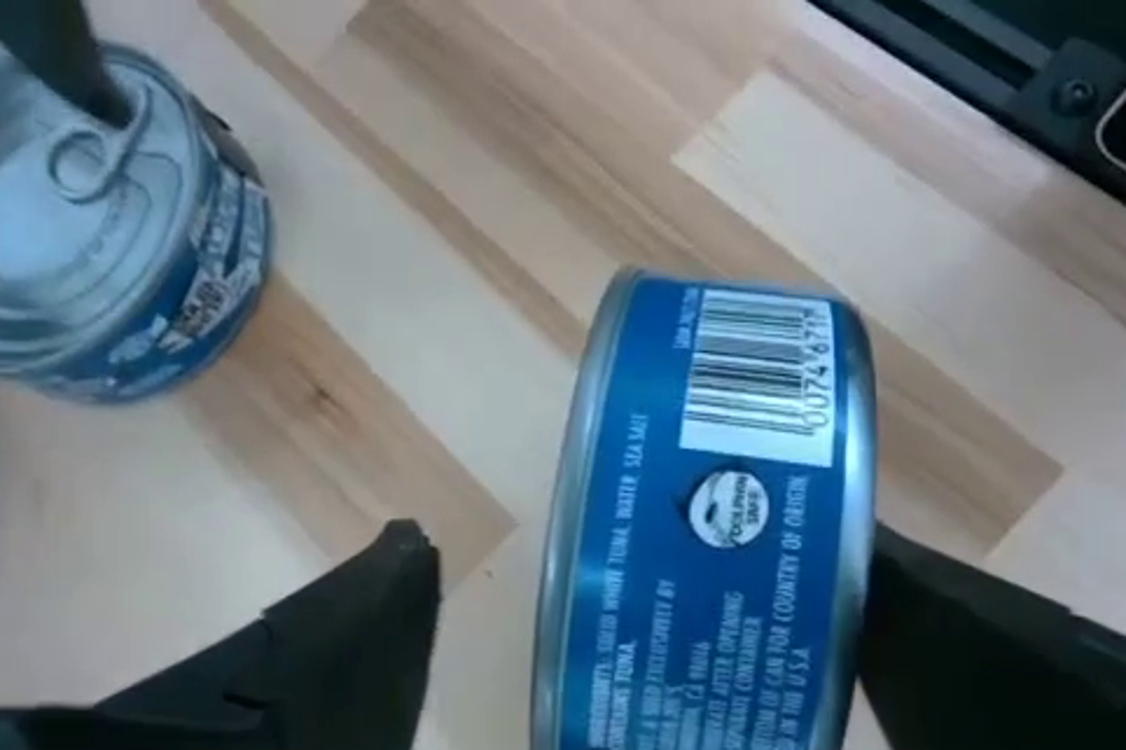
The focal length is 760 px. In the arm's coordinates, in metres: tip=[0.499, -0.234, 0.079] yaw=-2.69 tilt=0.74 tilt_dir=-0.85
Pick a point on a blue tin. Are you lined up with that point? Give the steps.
Blue tin: at (711, 550)
Spot straight below the gripper: (634, 559)
Error right in the picture ≈ 0.012 m
Error up in the picture ≈ -0.005 m
Picture right, in the arm's axes = (cos(yaw), sin(yaw)) = (cos(-2.69), sin(-2.69)) = (-0.900, -0.436)
Picture up, in the arm's axes = (-sin(yaw), cos(yaw)) = (0.436, -0.900)
Move = error right × picture right + error up × picture up = 0.012 × (-0.900, -0.436) + (-0.005) × (0.436, -0.900) = (-0.013, -0.001) m
New position = tip + move = (0.499, -0.234) + (-0.013, -0.001) = (0.486, -0.235) m
Distance to move = √((-0.013)² + (-0.001)²) = 0.013 m
Lined up (within 0.02 m)? 0.013 < 0.02, so yes
